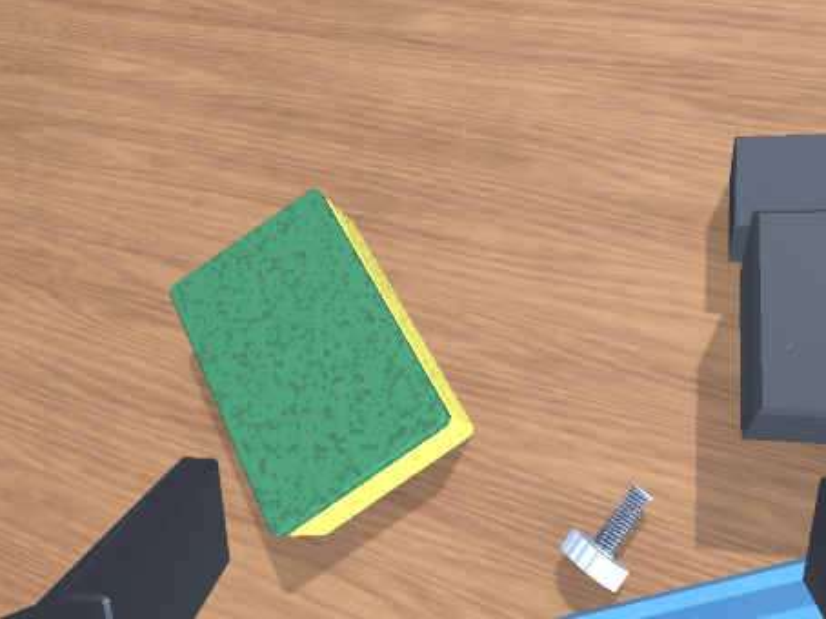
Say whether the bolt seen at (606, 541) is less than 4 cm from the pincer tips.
no
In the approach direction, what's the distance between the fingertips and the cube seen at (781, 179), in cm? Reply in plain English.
Depth-wise, along the approach, the cube seen at (781, 179) lies in front of the fingers by 9.8 cm.
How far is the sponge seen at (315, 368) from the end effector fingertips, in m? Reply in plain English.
From the fingertips, the distance to the sponge seen at (315, 368) comes to 0.112 m.
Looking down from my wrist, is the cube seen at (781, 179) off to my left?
no
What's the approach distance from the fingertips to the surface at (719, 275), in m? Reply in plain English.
For the fingertips to be even with the surface at (719, 275), the arm must advance 0.113 m.
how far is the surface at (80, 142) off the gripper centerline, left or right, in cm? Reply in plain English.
The left/right gap between the gripper fingers and the surface at (80, 142) measures 19.8 cm left.
